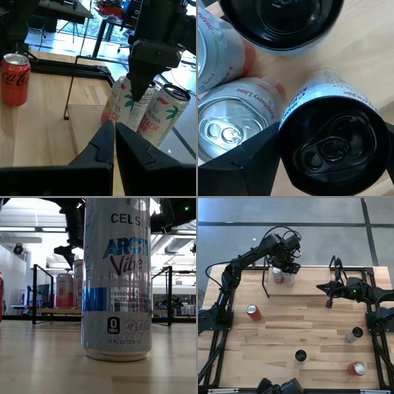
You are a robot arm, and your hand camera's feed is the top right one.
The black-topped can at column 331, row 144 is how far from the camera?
Depth: 8.4 cm.
